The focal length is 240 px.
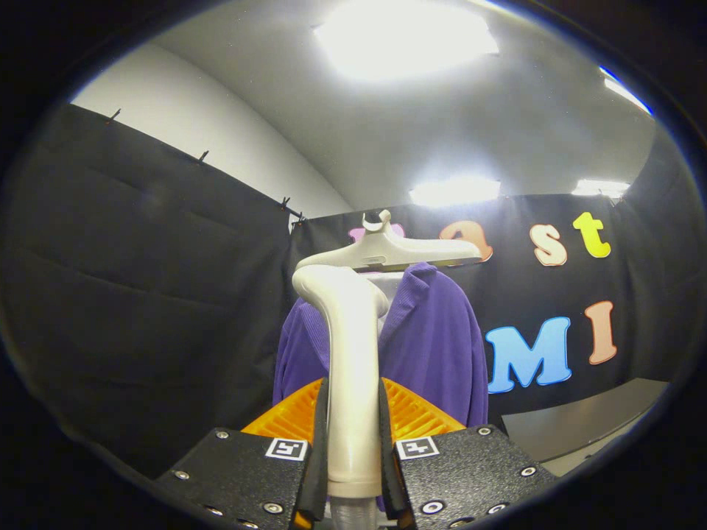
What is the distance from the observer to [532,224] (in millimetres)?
891

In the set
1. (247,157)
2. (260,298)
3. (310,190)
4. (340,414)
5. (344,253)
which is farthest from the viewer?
(310,190)

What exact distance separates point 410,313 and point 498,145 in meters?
2.764

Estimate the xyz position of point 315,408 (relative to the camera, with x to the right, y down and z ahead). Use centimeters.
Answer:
(-1.8, 7.6, 9.2)

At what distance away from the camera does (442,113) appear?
1.754 m

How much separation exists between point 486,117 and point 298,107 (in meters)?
1.797

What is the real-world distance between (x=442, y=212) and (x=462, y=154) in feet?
6.198

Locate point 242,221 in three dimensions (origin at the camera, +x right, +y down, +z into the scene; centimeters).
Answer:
(-52.5, -24.4, 104.8)

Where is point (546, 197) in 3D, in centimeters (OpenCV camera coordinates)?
(100.9, -41.9, 91.3)

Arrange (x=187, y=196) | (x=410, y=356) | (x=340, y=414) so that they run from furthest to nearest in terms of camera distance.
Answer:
(x=187, y=196), (x=410, y=356), (x=340, y=414)

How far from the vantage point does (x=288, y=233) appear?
137.1 centimetres

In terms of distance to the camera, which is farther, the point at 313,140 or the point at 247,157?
the point at 313,140

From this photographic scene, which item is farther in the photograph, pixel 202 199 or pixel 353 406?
pixel 202 199

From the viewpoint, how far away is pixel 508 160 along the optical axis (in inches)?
86.84

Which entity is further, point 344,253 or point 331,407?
point 344,253

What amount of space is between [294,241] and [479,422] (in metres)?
1.272

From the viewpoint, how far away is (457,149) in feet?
7.362

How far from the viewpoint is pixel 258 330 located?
908 millimetres

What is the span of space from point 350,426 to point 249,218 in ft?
3.891

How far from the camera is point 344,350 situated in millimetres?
132

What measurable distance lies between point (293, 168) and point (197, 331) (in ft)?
6.960

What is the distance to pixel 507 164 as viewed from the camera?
7.482 feet

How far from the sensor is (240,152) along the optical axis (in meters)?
1.483
